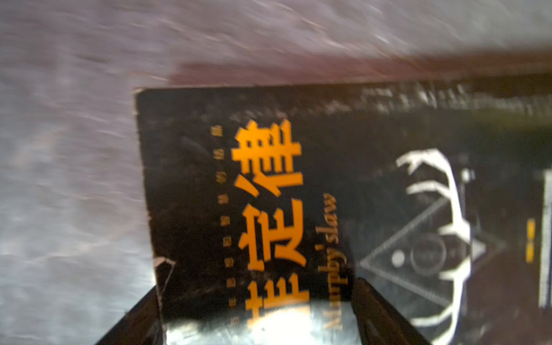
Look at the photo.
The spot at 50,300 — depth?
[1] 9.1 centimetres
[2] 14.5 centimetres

1

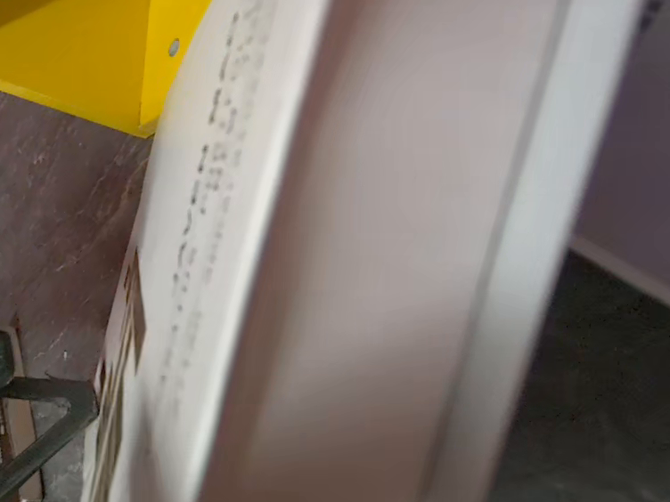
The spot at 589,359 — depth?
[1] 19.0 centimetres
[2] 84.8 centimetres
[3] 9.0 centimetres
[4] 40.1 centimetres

1

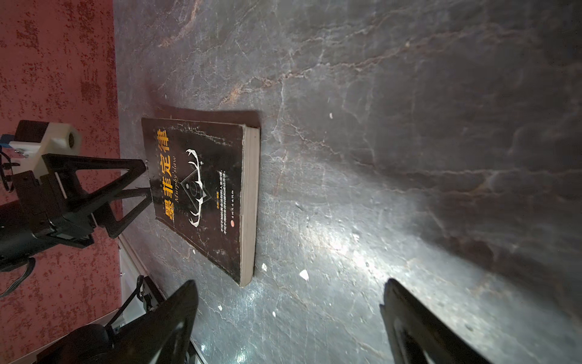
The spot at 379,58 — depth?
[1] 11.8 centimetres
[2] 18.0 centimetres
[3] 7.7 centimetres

1

